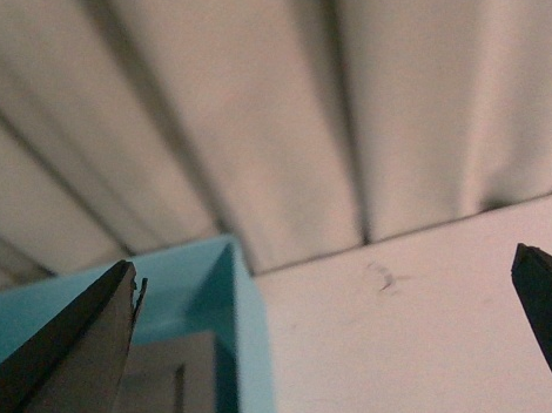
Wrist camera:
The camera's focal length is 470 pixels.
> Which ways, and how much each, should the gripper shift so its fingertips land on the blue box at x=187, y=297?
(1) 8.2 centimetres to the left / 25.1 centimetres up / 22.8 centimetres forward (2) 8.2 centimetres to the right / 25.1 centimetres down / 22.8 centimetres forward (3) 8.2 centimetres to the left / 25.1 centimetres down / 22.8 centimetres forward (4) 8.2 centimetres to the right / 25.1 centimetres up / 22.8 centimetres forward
(3) 8.2 centimetres to the left / 25.1 centimetres down / 22.8 centimetres forward
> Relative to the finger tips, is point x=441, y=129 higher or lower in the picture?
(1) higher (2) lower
(1) higher
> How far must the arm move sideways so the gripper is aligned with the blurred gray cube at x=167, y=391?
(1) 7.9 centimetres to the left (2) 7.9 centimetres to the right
(1) 7.9 centimetres to the left
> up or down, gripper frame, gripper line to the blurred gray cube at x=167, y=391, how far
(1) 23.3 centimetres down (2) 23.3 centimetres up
(1) 23.3 centimetres down
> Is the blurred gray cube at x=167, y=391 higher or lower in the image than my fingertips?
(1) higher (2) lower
(2) lower
